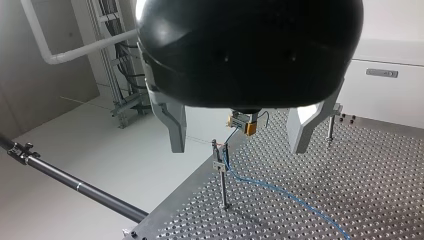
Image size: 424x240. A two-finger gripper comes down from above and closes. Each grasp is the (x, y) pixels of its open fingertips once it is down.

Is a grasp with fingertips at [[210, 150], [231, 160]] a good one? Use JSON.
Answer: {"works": true}

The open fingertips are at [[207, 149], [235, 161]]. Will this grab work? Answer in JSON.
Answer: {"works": true}

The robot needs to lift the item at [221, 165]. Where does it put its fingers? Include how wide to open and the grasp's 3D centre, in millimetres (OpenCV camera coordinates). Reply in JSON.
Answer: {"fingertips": [[206, 150], [234, 161]], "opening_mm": 69, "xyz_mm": [11, 56, 583]}

